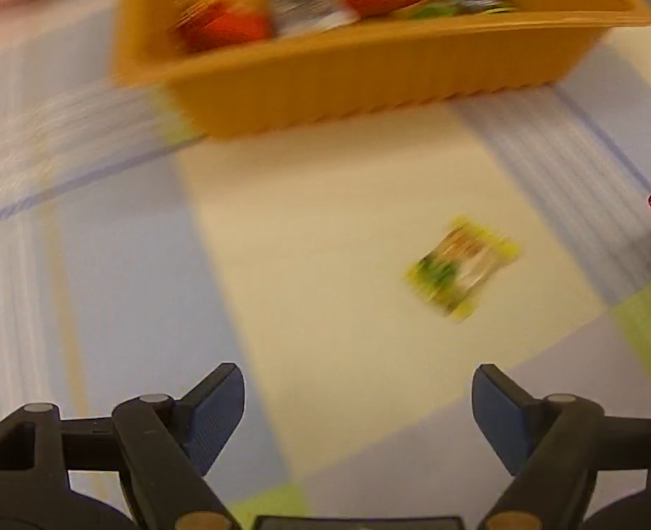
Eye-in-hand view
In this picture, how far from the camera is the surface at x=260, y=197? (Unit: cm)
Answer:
Maybe 24.7 cm.
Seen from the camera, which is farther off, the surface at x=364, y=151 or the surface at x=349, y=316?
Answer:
The surface at x=364, y=151 sits farther back.
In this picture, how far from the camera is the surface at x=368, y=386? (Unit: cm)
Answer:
19.7 cm, roughly.
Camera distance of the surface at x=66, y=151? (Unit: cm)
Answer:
Estimated at 26.8 cm.
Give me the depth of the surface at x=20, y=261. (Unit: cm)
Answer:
The depth is 23.0 cm.
